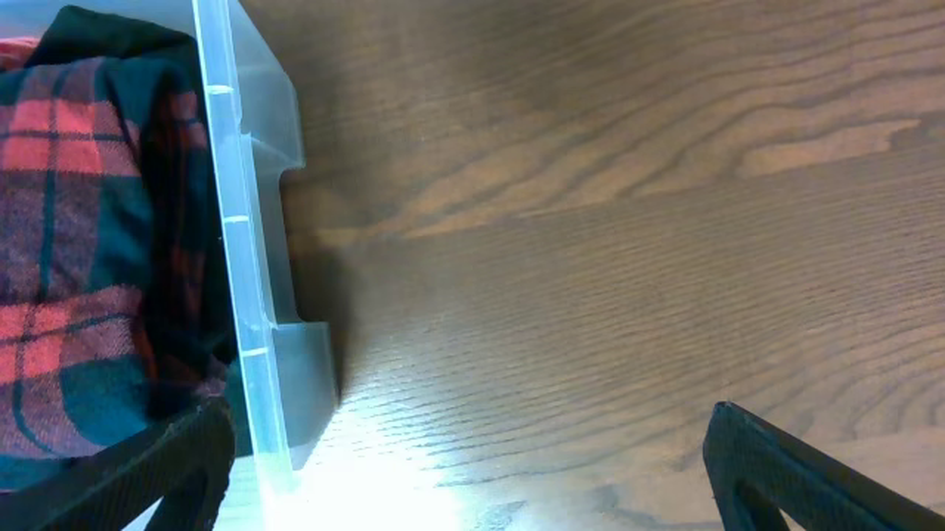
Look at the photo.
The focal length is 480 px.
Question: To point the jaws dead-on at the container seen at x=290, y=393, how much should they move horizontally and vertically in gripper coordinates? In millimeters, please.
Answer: Go 76 millimeters left and 63 millimeters down.

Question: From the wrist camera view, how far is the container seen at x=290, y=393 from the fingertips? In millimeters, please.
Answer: About 134 millimeters from the container seen at x=290, y=393.

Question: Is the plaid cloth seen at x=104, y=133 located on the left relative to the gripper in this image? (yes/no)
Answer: yes

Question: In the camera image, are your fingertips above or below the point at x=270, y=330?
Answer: In the camera image, the fingertips are below the point at x=270, y=330.

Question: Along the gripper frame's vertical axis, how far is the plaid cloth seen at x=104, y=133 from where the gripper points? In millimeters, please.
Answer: Shift 34 millimeters up.

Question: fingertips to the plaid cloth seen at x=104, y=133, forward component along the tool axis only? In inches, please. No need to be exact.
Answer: Looks like 6 inches.

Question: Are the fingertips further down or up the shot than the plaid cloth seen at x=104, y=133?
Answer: In the shot, the fingertips appear further down.

